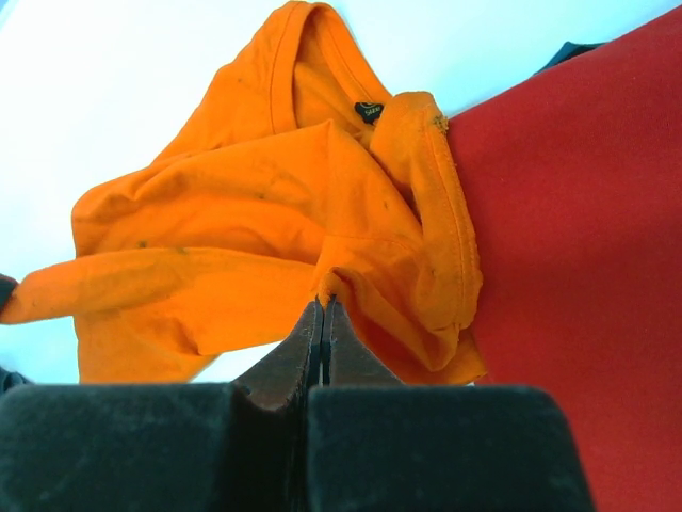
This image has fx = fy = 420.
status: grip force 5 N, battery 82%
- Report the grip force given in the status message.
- 5 N
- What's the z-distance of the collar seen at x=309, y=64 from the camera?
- 29.1 cm
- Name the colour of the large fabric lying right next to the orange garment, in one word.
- Red
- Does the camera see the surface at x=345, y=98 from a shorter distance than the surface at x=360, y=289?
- no
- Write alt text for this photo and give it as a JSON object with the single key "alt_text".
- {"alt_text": "Black gripper jaws at a crumpled orange garment on a white surface, beside a large red cloth"}
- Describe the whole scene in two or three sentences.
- A crumpled orange garment with a few dark stains lies on a white surface, with a large piece of red fabric to its right. The dark jaws of a gripper reach in from the bottom and meet at the orange cloth. Small parts of other dark items show at the left edge and behind the red fabric.
